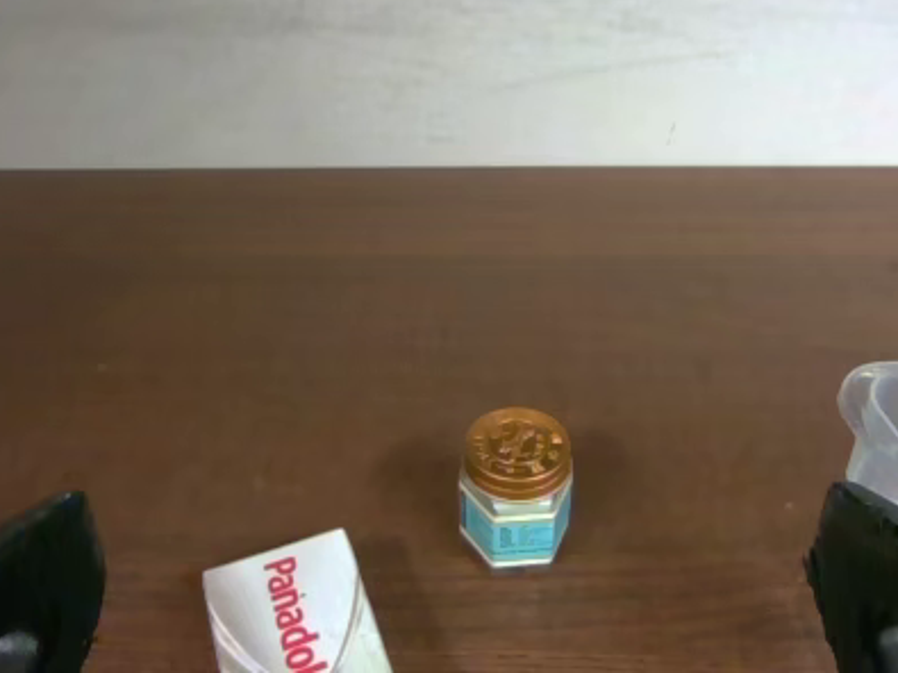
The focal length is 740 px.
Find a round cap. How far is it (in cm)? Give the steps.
Pixel: (519, 449)
Edges: (467, 453), (569, 453)
Span in pixels = 569 - 467 = 102 px
True span ~ 3.7 cm
Distance = focal length * true span / span in pixels = 740 * 3.7 / 102 = 26.8 cm
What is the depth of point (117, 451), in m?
0.343
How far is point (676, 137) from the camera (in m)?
0.612
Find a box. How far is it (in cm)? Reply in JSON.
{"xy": [292, 619], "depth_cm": 23.3}
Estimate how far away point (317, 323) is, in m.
0.430
